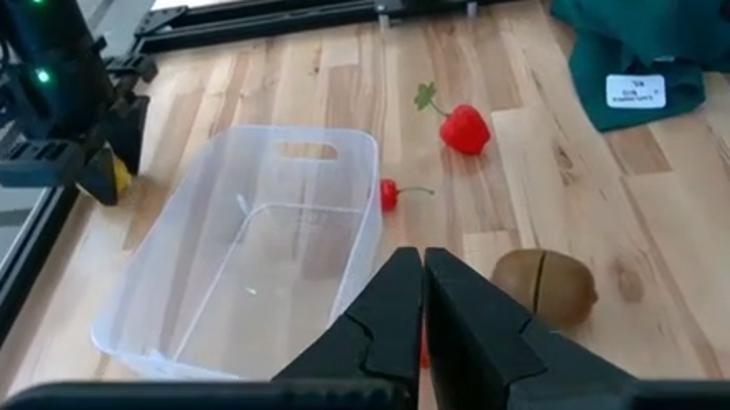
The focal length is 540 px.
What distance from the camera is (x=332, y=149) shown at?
0.511 meters

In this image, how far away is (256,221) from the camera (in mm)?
472

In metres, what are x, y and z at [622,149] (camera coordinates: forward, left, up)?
(0.454, -0.223, 0.049)

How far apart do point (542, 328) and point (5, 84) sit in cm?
44.7

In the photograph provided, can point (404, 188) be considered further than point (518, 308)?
Yes

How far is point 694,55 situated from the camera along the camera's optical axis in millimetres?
483

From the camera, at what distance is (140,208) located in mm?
510

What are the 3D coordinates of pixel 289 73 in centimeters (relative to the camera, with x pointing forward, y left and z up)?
(62.5, 8.9, 15.5)

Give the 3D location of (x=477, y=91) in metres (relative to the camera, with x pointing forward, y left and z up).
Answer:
(0.541, -0.115, 0.117)

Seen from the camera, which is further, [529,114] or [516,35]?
[516,35]

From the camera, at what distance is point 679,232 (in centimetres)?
38.9

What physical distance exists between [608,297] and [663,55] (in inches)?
10.11

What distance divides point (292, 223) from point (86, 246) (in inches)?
7.54

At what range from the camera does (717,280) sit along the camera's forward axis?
1.178 feet

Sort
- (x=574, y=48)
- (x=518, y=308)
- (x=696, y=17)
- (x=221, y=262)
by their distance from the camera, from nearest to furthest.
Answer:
(x=518, y=308) → (x=221, y=262) → (x=696, y=17) → (x=574, y=48)

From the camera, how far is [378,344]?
0.217 ft

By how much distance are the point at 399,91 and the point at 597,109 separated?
19.8cm

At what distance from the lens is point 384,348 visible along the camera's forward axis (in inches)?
2.57

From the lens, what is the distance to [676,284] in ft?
1.193

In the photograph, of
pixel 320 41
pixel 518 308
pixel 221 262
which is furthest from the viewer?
pixel 320 41

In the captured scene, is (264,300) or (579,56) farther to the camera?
(579,56)

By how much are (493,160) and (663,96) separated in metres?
0.173

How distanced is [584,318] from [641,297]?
5.1 cm
